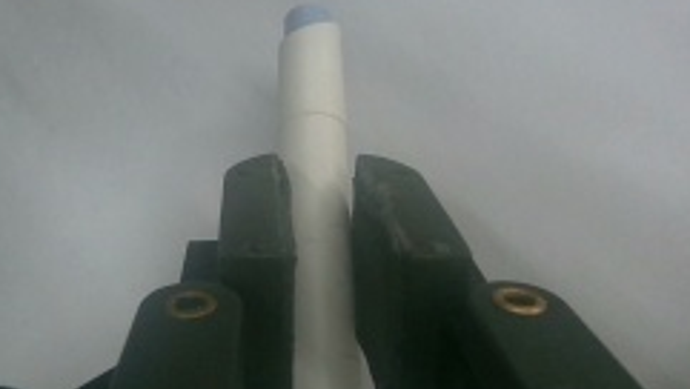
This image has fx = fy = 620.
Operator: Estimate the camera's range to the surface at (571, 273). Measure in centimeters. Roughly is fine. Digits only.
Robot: 12
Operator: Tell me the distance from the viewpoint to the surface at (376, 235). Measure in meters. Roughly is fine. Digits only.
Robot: 0.08
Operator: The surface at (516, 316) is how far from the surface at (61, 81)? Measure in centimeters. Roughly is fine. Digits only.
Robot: 12
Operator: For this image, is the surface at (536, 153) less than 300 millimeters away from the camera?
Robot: yes
